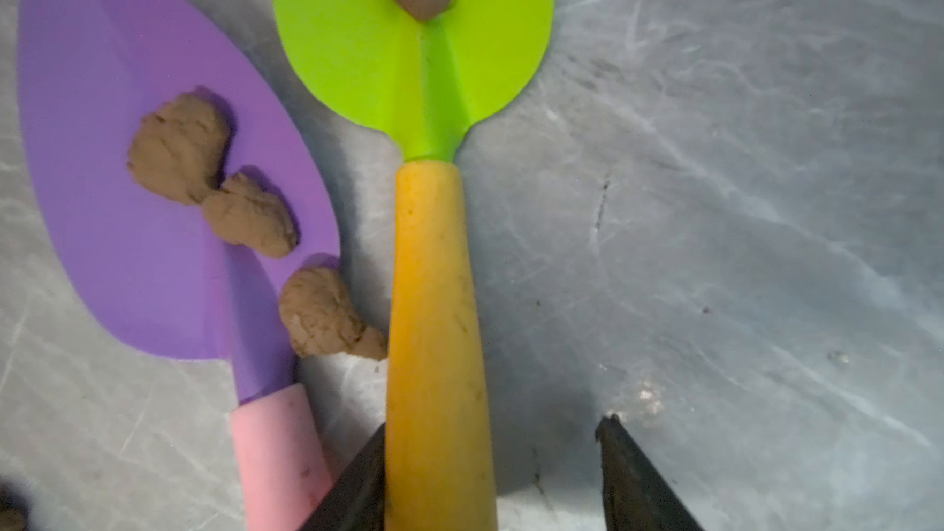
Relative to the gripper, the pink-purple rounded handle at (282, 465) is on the left.
